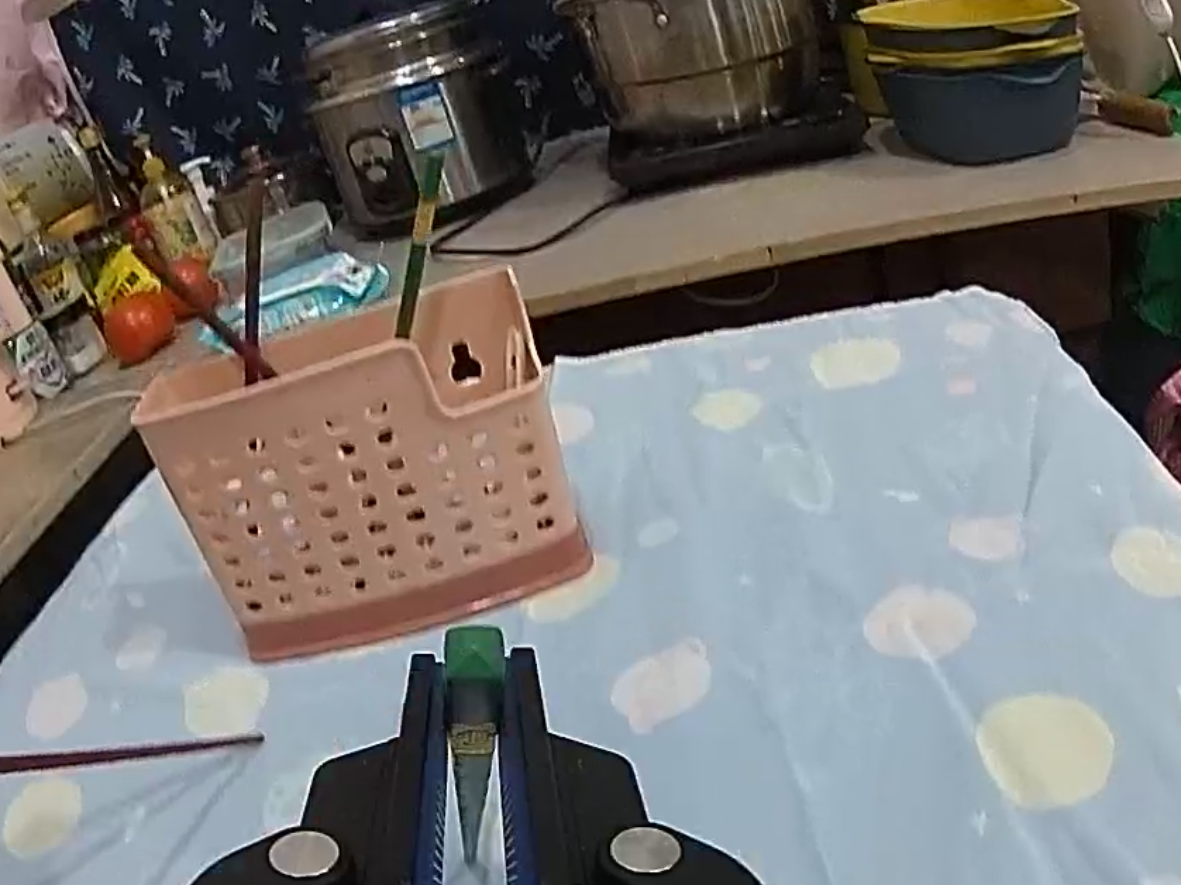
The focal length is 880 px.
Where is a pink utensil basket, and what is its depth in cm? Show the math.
Pixel: (386, 489)
Opposite edges: (191, 532), (551, 419)
Apparent span = √((551 - 191)² + (532 - 419)²) = 377 px
Real span ≈ 17.9 cm
Depth = focal length · real span / apparent span = 880 · 17.9 / 377 = 41.8 cm
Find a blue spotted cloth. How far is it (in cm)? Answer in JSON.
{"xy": [183, 50], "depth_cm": 121.7}
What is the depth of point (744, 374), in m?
0.542
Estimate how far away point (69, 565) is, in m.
0.659
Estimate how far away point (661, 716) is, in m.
0.331
